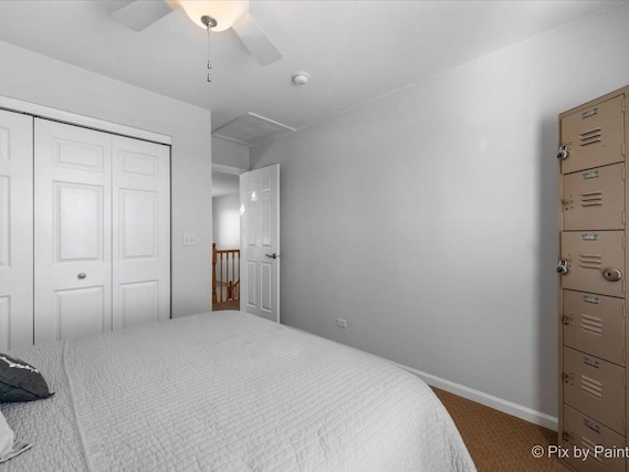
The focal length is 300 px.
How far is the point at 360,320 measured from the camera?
2.96 meters

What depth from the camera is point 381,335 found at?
280 cm

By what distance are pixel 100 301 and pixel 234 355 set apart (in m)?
1.73

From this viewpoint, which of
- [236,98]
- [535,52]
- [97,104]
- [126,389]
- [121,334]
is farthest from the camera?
[236,98]

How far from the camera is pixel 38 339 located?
209 centimetres

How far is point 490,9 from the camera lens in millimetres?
1734

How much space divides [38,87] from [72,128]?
1.04ft

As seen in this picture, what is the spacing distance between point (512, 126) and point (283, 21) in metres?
1.66

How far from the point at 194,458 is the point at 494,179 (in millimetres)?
2323

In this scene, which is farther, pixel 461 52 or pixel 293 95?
pixel 293 95

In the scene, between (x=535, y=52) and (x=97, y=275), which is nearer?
(x=535, y=52)

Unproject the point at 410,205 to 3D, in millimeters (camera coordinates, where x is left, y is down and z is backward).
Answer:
(-830, -269, -2586)

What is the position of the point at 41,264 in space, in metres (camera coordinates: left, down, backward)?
(2.00, 0.21, -2.10)

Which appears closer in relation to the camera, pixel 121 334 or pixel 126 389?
pixel 126 389

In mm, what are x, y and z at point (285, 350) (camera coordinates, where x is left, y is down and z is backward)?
(139, 547, -1404)

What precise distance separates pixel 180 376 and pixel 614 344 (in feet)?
6.47

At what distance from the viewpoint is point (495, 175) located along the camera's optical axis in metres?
2.13

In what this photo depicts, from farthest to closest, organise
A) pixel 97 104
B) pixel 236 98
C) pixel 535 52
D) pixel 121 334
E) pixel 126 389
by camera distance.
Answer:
pixel 236 98 → pixel 97 104 → pixel 535 52 → pixel 121 334 → pixel 126 389

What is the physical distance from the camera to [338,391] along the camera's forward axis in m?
1.05

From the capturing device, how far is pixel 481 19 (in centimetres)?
181

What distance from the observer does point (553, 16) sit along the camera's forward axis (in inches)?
70.8

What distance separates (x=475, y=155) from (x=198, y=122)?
2566mm

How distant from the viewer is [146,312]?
263cm
